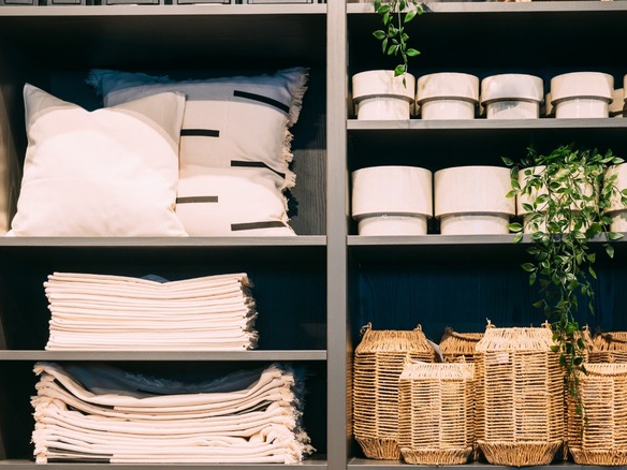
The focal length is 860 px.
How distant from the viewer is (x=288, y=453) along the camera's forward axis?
196 centimetres

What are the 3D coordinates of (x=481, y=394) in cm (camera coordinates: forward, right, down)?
(196, 38, 36)

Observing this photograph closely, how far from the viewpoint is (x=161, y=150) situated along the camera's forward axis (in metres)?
2.08

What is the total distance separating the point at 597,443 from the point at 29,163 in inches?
57.7

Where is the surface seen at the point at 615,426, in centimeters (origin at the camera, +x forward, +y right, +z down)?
(192, 67, 42)

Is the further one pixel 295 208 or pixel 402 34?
pixel 295 208

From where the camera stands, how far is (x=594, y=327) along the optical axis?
2.33 meters

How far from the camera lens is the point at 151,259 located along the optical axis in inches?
88.6

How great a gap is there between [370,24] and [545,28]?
1.39ft

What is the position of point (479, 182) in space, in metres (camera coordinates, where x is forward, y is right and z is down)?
(2.00, 0.38, -0.12)

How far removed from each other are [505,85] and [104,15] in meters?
0.94

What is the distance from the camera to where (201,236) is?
2.01 meters

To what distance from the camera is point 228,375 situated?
87.3 inches

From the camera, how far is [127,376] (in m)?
2.17

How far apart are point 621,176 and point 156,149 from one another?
1.09 meters

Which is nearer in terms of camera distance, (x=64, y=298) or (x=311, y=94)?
(x=64, y=298)

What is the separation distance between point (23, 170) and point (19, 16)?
0.40 meters

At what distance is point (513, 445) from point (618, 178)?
25.8 inches

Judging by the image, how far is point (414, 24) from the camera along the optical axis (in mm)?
2035

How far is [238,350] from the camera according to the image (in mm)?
1994
